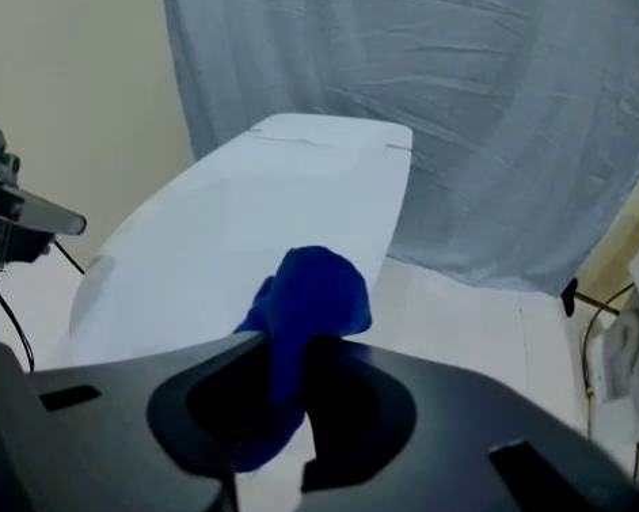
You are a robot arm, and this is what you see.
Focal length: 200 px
Relative to the camera, the cloth at (312, 294) sits at a depth of 4.0 inches.
Checking the lid at (246, 220) against point (357, 156), the one with less depth is the lid at (246, 220).
Along the camera's viewing axis, point (459, 270) is 28.2 inches out.
In terms of distance to the camera, between point (347, 344) and point (471, 230) the larger belongs to point (471, 230).
Along the camera's viewing axis, point (284, 198) is 10.8 inches out.
In this photo, of point (130, 110) and point (197, 166), the more distant one is point (130, 110).
